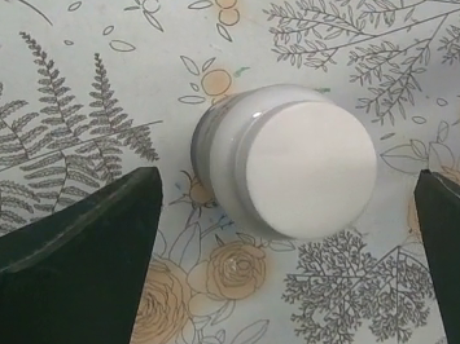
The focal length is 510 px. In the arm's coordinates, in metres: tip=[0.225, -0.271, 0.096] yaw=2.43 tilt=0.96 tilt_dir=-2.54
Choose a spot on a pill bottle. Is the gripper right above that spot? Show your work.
Pill bottle: pixel (293, 159)
Where the gripper would land: (288, 183)
Offset right in the image ≈ -0.003 m
Offset up in the image ≈ 0.007 m
Image right, in the arm's axes = (cos(yaw), sin(yaw)) = (cos(2.43), sin(2.43)) = (-0.757, 0.653)
Image up, in the arm's axes = (-sin(yaw), cos(yaw)) = (-0.653, -0.757)
Move = offset right × image right + offset up × image up = -0.003 × (-0.757, 0.653) + 0.007 × (-0.653, -0.757) = (-0.002, -0.007) m
Goal = tip + move = (0.225, -0.271) + (-0.002, -0.007) = (0.223, -0.278) m
Length of the move = √((-0.002)² + (-0.007)²) = 0.007 m
Lined up (within 0.02 m)? 0.007 < 0.02, so yes
